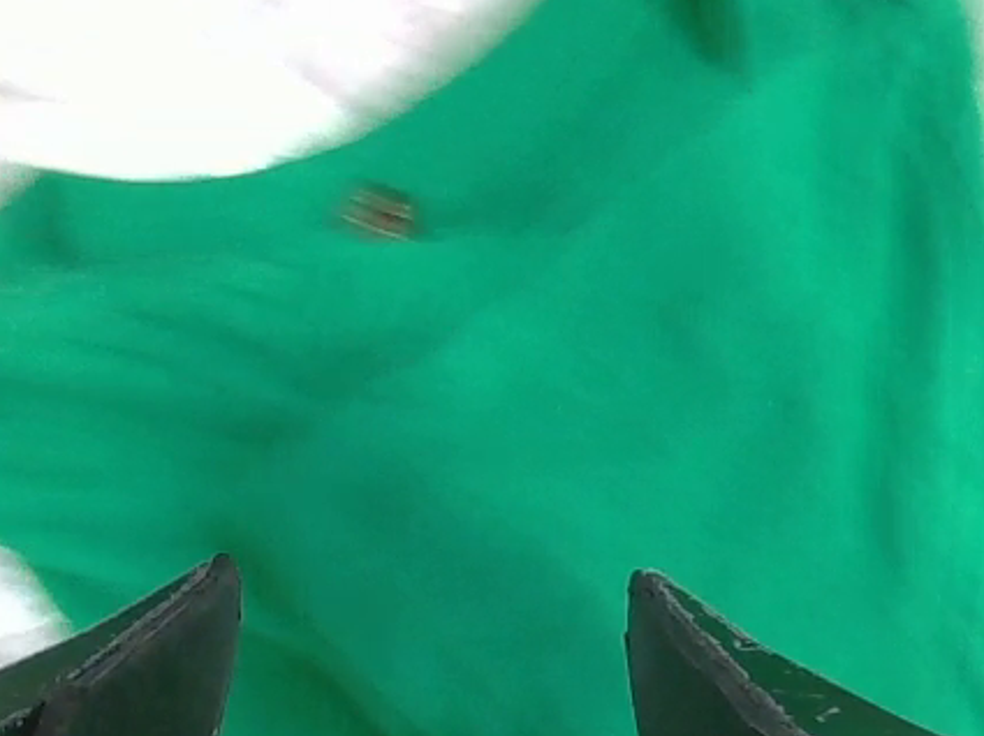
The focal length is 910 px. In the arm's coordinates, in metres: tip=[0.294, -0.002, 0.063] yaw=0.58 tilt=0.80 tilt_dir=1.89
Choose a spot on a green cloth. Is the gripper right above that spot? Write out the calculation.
Green cloth: at (693, 329)
Spot straight below the gripper: (380, 533)
Offset right in the image ≈ 0.072 m
Offset up in the image ≈ 0.046 m
Image right, in the arm's axes = (cos(yaw), sin(yaw)) = (cos(0.58), sin(0.58)) = (0.836, 0.548)
Image up, in the arm's axes = (-sin(yaw), cos(yaw)) = (-0.548, 0.836)
Move = offset right × image right + offset up × image up = 0.072 × (0.836, 0.548) + 0.046 × (-0.548, 0.836) = (0.035, 0.078) m
Target = tip + move = (0.294, -0.002) + (0.035, 0.078) = (0.329, 0.076) m
Length of the move = √(0.035² + 0.078²) = 0.085 m
Lined up (within 0.02 m)? 0.085 ≥ 0.02, so no
